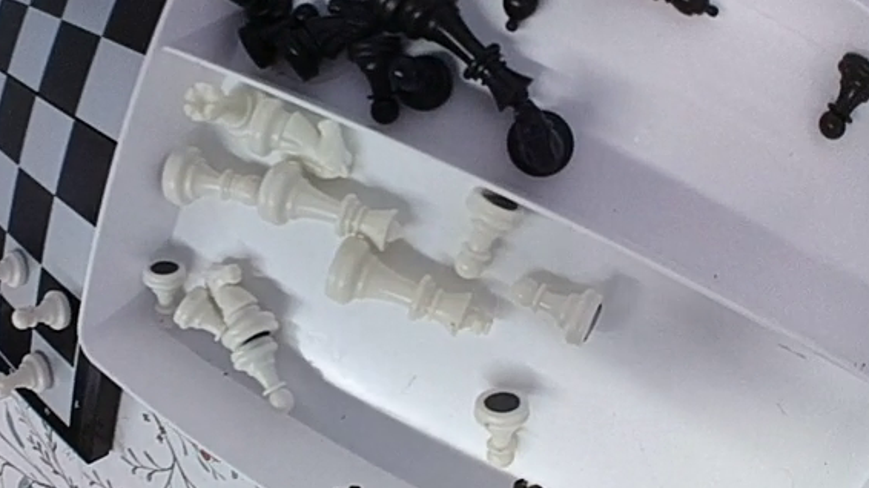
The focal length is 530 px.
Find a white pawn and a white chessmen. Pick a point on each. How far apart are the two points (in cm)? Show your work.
White pawn: at (576, 310), depth ≈ 13.2 cm
White chessmen: at (263, 126), depth ≈ 14.0 cm
Offset across the image ≈ 9.9 cm
Depth offset = 14.0 - 13.2 = 0.8 cm
Straight-line distance = √(offset across the image² + depth offset²) = √(9.9² + 0.8²) = 9.9 cm
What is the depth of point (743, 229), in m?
0.126
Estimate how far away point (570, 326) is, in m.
0.131
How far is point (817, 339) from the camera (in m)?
0.123
